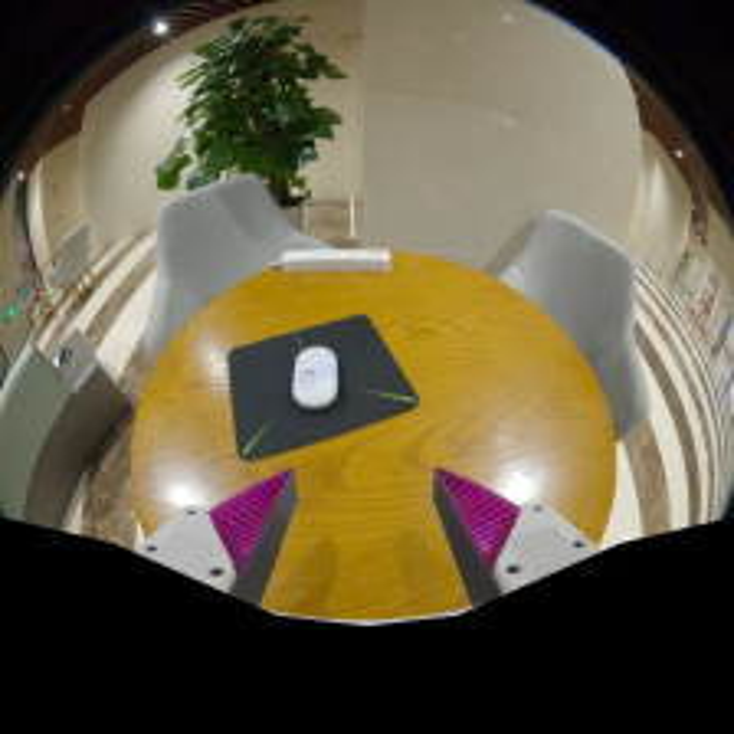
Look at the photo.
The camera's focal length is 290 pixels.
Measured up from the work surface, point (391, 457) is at 0 millimetres.
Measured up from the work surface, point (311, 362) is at 29 millimetres.
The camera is 324 millimetres above the work surface.
